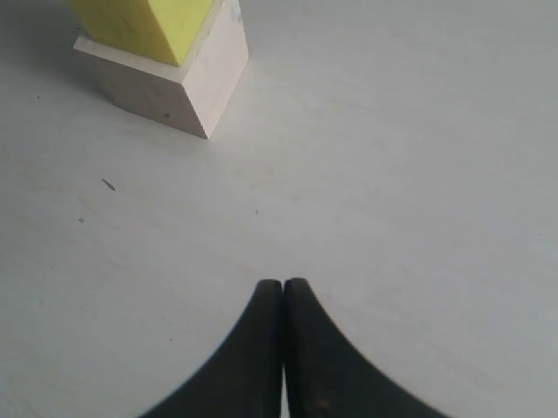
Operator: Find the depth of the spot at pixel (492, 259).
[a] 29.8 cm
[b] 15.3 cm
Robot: [a] 29.8 cm
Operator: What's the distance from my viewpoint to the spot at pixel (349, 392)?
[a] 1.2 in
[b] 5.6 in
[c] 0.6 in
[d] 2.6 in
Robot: [d] 2.6 in
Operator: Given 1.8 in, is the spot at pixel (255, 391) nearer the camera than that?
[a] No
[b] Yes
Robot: [a] No
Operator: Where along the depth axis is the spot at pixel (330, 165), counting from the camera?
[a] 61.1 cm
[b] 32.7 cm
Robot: [b] 32.7 cm
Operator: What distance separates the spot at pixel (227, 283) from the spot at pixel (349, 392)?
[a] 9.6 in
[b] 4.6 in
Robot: [a] 9.6 in
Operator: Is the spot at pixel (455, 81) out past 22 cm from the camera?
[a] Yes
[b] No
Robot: [a] Yes
